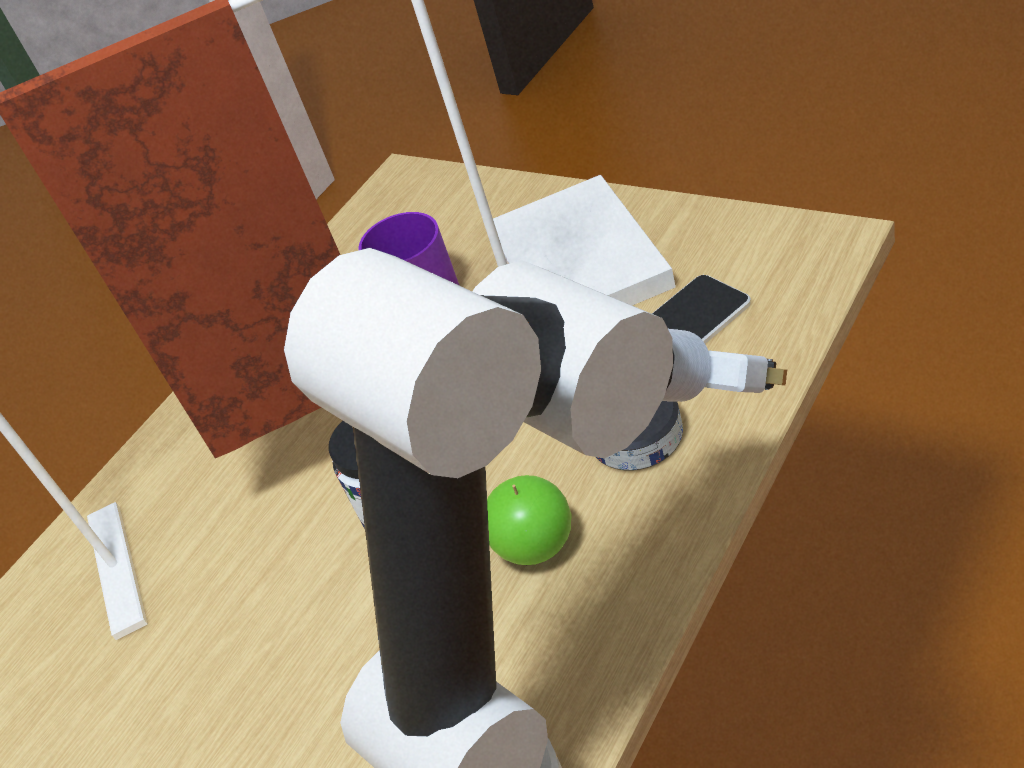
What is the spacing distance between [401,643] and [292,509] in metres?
0.434

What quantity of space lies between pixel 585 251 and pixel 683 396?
44.5cm

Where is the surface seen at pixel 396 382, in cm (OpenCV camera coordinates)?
(-5.6, -0.1, 57.2)

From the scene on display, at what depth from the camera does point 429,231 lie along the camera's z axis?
4.100 ft

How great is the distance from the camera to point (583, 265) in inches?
47.74

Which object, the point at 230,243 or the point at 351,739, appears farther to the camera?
the point at 230,243

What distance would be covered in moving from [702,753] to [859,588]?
364 mm

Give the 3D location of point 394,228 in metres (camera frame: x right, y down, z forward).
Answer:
(-0.124, -0.164, 1.256)

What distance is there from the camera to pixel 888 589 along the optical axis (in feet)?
5.994

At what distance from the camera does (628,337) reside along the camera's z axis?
0.686 m

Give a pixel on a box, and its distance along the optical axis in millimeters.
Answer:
[587, 242], 1237 millimeters

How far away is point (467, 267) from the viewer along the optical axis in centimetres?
130.1

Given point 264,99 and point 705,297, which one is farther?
point 705,297

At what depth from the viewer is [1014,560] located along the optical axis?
5.937 feet

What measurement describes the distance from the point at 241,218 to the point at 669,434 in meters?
0.399

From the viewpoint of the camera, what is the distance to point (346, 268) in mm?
624

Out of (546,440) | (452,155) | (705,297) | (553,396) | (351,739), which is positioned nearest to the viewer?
(553,396)

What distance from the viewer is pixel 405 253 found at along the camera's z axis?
1.280m
